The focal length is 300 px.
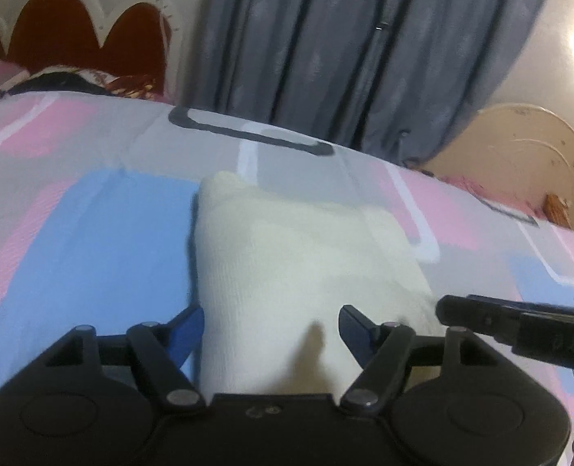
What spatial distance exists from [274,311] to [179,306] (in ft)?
0.243

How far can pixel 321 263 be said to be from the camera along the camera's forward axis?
19.5cm

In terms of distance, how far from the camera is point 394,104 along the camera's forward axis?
1.118m

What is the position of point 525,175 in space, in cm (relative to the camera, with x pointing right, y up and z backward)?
(138.3, 33.2, -131.2)

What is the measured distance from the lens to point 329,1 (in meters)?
0.901

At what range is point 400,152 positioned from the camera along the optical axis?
1.189 metres

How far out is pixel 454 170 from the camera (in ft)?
4.360

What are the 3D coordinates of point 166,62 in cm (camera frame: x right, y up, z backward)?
(-49.3, 71.8, -104.2)

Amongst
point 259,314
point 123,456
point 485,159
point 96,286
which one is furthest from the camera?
point 485,159

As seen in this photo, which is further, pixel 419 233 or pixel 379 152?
pixel 379 152

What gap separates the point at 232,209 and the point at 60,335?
0.148 meters

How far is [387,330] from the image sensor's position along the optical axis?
0.348 ft

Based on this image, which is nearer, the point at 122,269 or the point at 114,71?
the point at 122,269

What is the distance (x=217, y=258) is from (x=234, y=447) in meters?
0.141

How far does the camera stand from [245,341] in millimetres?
143

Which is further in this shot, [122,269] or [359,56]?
[359,56]

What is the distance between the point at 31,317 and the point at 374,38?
1.305 metres

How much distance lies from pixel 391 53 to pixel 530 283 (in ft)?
3.404

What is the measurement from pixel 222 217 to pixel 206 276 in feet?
0.157

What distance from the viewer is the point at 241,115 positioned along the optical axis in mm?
1162

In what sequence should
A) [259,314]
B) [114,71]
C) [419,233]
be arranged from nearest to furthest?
[259,314] → [419,233] → [114,71]

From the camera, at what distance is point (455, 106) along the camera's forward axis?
3.578ft

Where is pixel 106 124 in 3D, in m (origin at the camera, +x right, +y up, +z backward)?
(-0.234, 0.144, -0.324)
